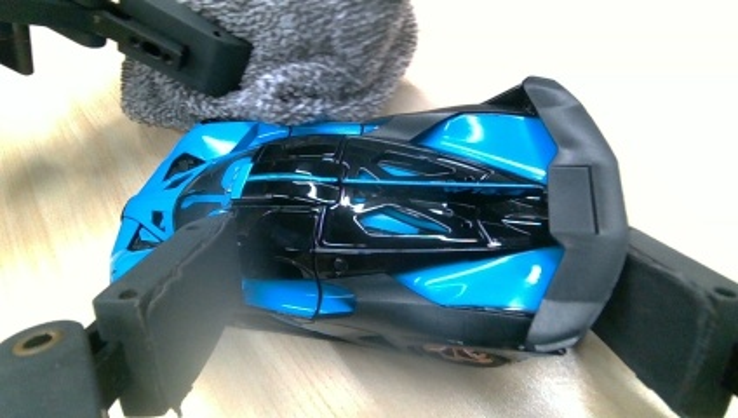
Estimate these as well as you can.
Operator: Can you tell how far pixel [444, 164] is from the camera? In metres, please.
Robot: 0.081m.
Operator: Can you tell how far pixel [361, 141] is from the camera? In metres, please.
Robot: 0.089m.
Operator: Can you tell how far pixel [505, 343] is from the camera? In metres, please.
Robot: 0.069m.
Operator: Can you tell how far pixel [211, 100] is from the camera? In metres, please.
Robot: 0.132m.
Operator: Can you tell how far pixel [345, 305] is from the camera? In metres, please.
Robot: 0.078m.
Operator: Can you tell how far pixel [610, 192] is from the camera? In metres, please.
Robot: 0.069m.
